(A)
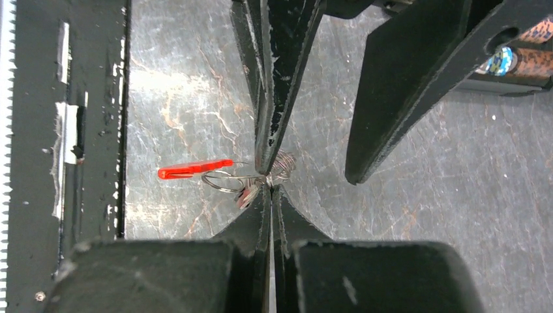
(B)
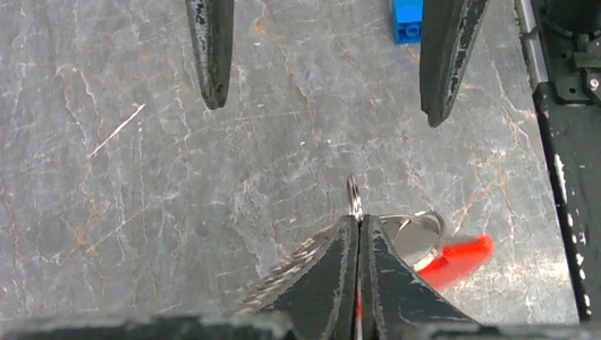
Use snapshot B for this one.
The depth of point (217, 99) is 130 mm.
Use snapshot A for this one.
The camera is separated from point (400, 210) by 421 mm.
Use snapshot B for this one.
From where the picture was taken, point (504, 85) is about 447 mm away.
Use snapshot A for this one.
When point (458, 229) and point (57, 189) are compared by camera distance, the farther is point (458, 229).
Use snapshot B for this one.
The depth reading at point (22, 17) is 548 mm.
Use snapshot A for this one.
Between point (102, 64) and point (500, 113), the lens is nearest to point (102, 64).
